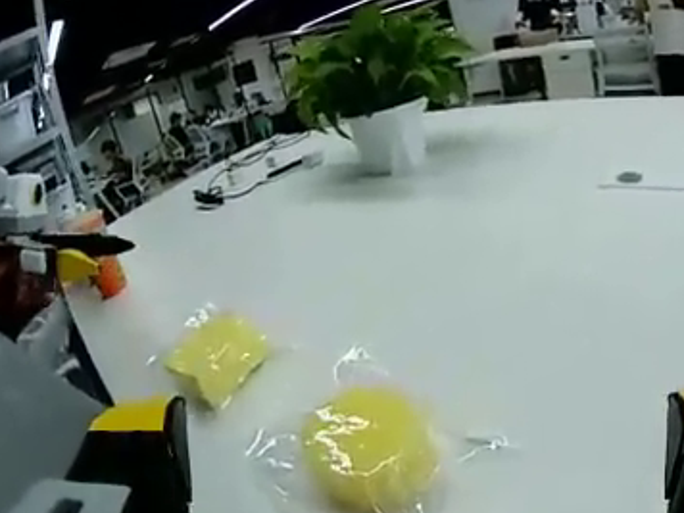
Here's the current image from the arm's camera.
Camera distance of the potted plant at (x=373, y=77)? The picture puts the potted plant at (x=373, y=77) at a depth of 66.0 cm.
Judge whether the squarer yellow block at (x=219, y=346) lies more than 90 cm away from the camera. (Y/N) N
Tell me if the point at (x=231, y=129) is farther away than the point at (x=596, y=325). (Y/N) Y
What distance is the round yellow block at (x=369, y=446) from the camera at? The round yellow block at (x=369, y=446) appears at a camera distance of 22.1 cm.
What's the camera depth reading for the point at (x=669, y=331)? Seen from the camera, the point at (x=669, y=331) lies at a depth of 23.0 cm.
